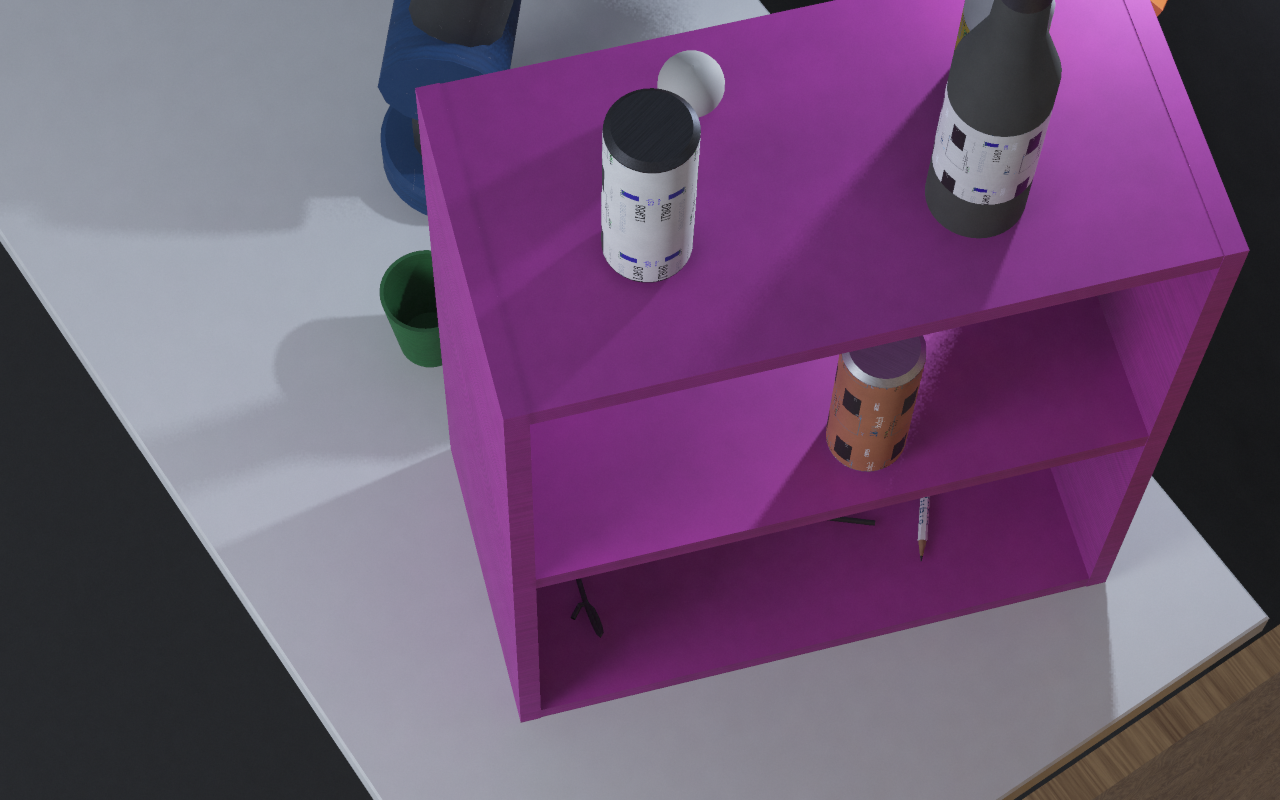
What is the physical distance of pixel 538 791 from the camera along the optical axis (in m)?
2.074

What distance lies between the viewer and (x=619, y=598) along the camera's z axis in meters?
2.123

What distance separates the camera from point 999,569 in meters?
2.138

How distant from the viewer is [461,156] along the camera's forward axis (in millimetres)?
1706

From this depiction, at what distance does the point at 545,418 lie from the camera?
164.6 centimetres

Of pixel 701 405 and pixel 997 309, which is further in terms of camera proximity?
pixel 701 405

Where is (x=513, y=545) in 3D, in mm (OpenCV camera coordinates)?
(-79, 90, 1798)

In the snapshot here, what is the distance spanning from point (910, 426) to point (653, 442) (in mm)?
170

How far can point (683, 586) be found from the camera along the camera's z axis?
212.8cm

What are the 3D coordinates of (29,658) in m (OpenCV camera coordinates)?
(-0.644, 0.273, 3.058)

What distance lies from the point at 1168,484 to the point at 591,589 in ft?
3.198

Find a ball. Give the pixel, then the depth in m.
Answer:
(694,80), 1.687 m

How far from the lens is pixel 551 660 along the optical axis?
2.101 meters

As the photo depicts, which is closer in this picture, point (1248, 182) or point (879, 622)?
point (879, 622)

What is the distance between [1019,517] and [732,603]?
0.741 ft

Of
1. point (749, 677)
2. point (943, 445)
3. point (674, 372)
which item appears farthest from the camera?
point (749, 677)

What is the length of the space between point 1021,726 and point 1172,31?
65.6cm

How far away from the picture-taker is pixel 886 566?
2138mm
